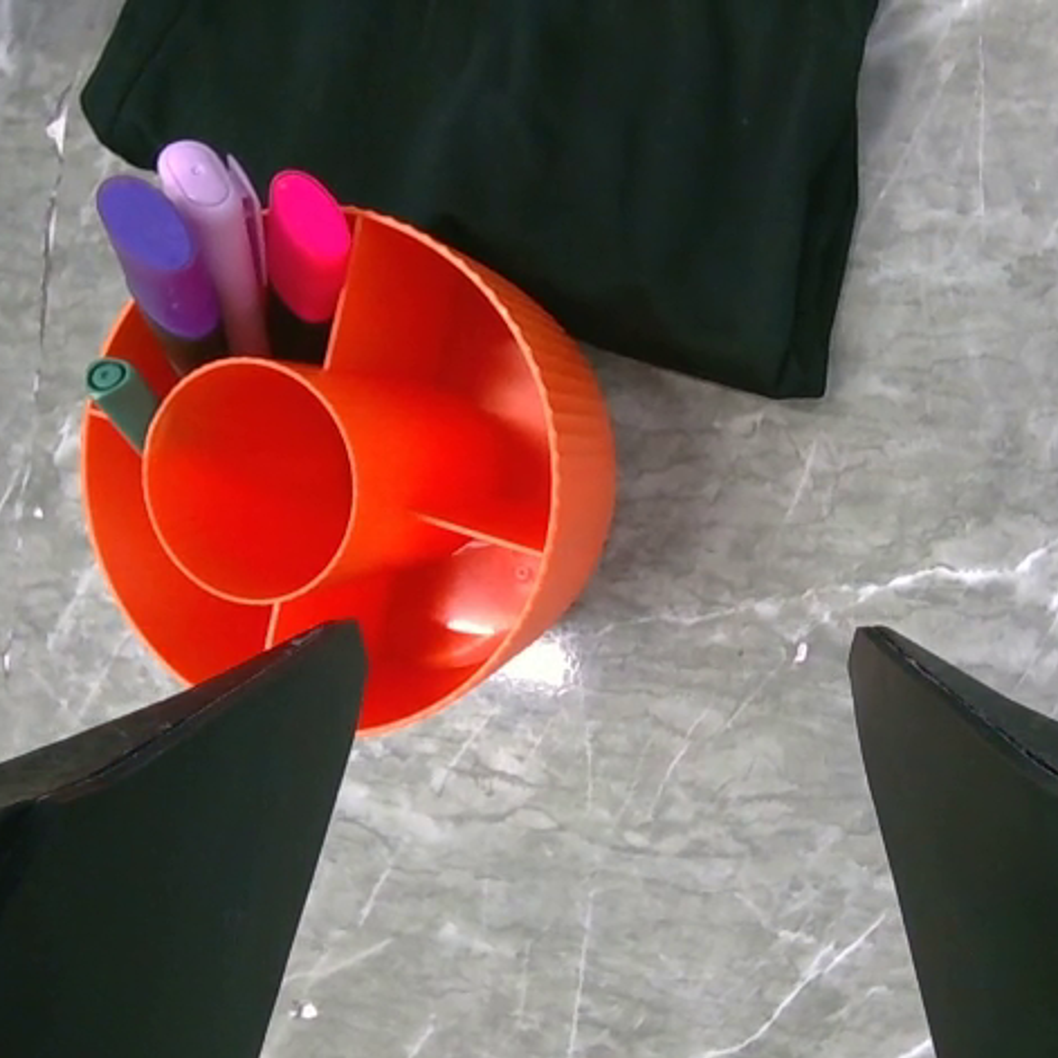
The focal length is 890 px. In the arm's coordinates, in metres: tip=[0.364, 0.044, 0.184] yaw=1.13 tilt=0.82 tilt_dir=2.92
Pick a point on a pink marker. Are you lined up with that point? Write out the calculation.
Pink marker: pixel (308, 234)
Spot straight below the gripper: (734, 550)
Error right in the picture ≈ -0.091 m
Error up in the picture ≈ 0.087 m
Picture right, in the arm's axes = (cos(yaw), sin(yaw)) = (cos(1.13), sin(1.13)) = (0.427, 0.904)
Picture up, in the arm's axes = (-sin(yaw), cos(yaw)) = (-0.904, 0.427)
Move = error right × picture right + error up × picture up = -0.091 × (0.427, 0.904) + 0.087 × (-0.904, 0.427) = (-0.118, -0.045) m
Target = tip + move = (0.364, 0.044) + (-0.118, -0.045) = (0.246, -0.001) m
Length of the move = √((-0.118)² + (-0.045)²) = 0.126 m
Lined up (within 0.02 m)? 0.126 ≥ 0.02, so no
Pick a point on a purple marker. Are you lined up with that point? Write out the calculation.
Purple marker: pixel (153, 245)
Spot straight below the gripper: (734, 550)
Error right in the picture ≈ -0.108 m
Error up in the picture ≈ 0.077 m
Picture right, in the arm's axes = (cos(yaw), sin(yaw)) = (cos(1.13), sin(1.13)) = (0.427, 0.904)
Picture up, in the arm's axes = (-sin(yaw), cos(yaw)) = (-0.904, 0.427)
Move = error right × picture right + error up × picture up = -0.108 × (0.427, 0.904) + 0.077 × (-0.904, 0.427) = (-0.116, -0.065) m
Target = tip + move = (0.364, 0.044) + (-0.116, -0.065) = (0.248, -0.021) m
Length of the move = √((-0.116)² + (-0.065)²) = 0.133 m
Lined up (within 0.02 m)? 0.133 ≥ 0.02, so no
